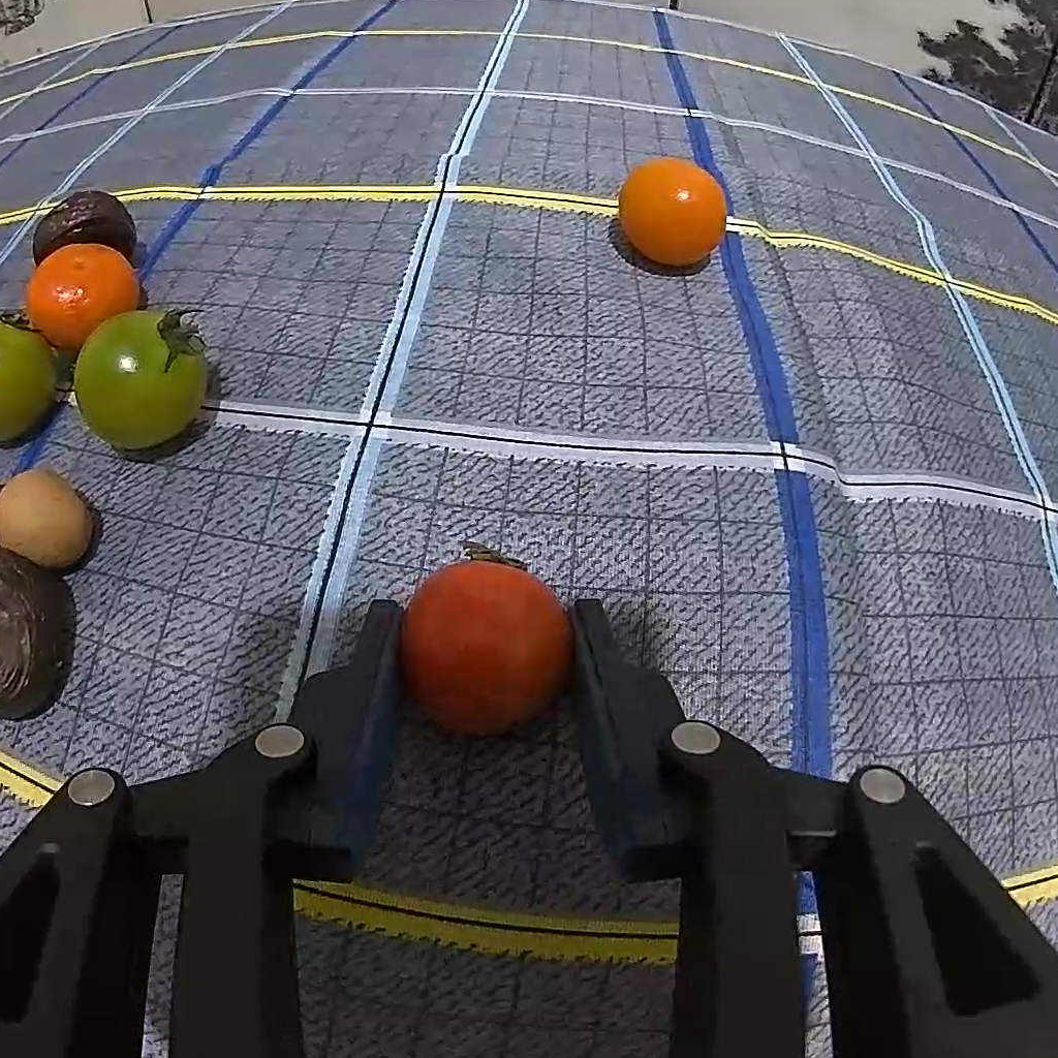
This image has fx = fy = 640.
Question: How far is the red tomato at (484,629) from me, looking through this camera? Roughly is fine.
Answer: 10 centimetres.

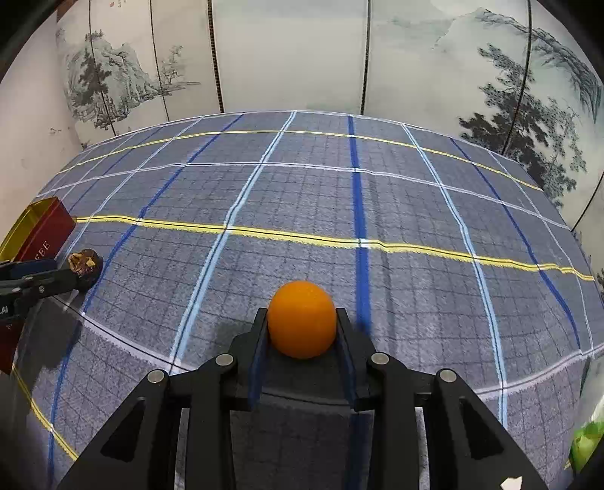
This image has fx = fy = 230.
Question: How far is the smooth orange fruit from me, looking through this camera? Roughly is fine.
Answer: 10 centimetres.

